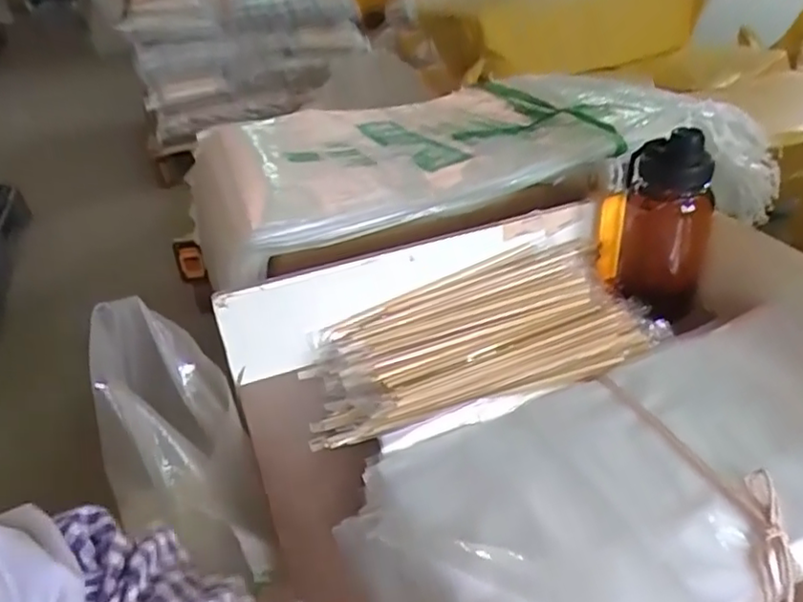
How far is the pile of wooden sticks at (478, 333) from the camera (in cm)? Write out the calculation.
Edge pixels: (310, 427), (650, 330)
Real span ≈ 35.0 cm
Span in the image = √((650 − 310)² + (427 − 330)²) = 354 px
Focal length ≈ 640 px
Distance = focal length × real span / span in the image = 640 × 35.0 / 354 = 63.3 cm
